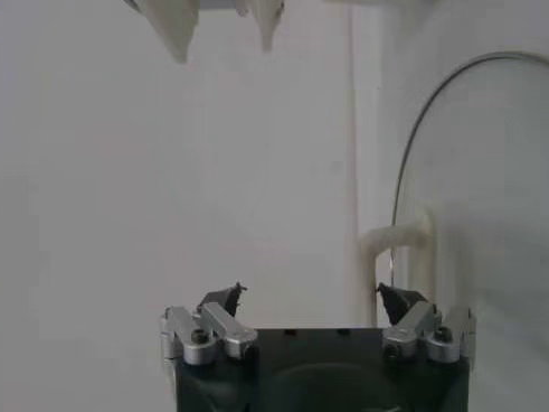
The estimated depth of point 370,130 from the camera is 451 millimeters.
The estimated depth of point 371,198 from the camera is 460 millimeters.
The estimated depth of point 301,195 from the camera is 583 millimeters.
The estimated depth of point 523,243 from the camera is 181 millimeters.
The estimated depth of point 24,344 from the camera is 568 millimeters.
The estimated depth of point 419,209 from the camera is 308 millimeters.
